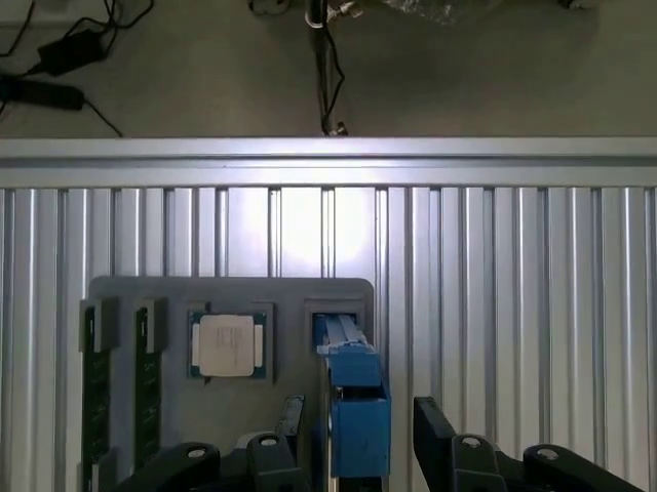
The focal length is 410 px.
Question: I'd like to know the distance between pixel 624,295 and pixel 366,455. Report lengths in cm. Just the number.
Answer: 26.4

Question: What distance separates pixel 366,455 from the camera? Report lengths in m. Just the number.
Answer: 0.135

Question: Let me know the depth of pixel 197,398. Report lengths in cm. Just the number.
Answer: 28.5

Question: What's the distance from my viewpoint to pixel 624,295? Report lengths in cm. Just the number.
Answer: 29.5

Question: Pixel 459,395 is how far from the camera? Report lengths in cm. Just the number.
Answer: 29.3

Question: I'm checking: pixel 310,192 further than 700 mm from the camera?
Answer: Nope

